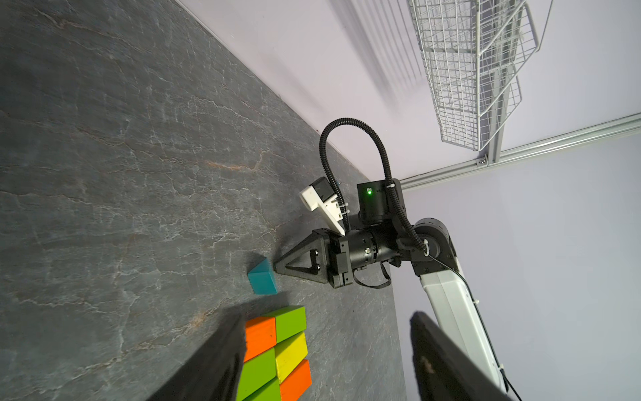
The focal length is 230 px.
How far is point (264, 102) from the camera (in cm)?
40.6
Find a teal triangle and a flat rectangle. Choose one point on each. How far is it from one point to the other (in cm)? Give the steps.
Teal triangle: at (262, 277), depth ≈ 29.2 cm
Flat rectangle: at (277, 350), depth ≈ 27.4 cm
Difference in the image plane ≈ 8.1 cm
Depth difference = 29.2 - 27.4 = 1.8 cm
Straight-line distance = sqrt(difference in the image plane^2 + depth difference^2) = sqrt(8.1^2 + 1.8^2) = 8.3 cm
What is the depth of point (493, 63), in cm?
40.6
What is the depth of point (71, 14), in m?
0.201
